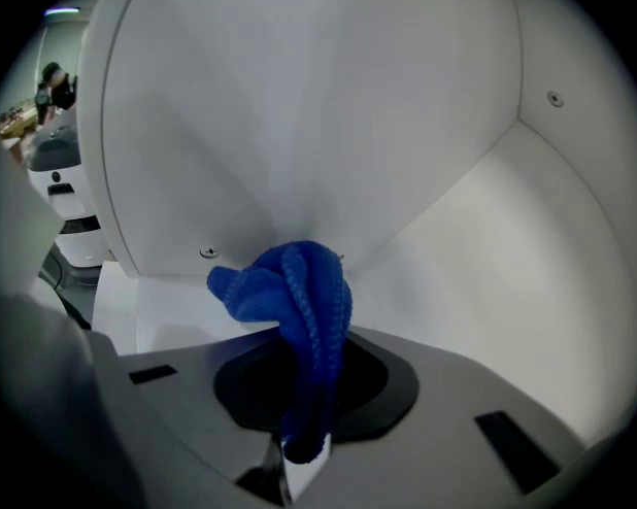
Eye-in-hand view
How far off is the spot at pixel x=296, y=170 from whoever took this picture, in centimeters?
7.0 centimeters
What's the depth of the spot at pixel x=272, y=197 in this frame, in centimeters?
7.8 centimeters
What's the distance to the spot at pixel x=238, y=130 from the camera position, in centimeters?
4.5 centimeters
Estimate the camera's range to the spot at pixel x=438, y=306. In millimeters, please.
137 millimeters
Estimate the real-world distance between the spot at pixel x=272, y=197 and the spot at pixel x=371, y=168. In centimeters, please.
6.0 centimeters
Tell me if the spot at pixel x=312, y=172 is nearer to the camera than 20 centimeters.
Yep
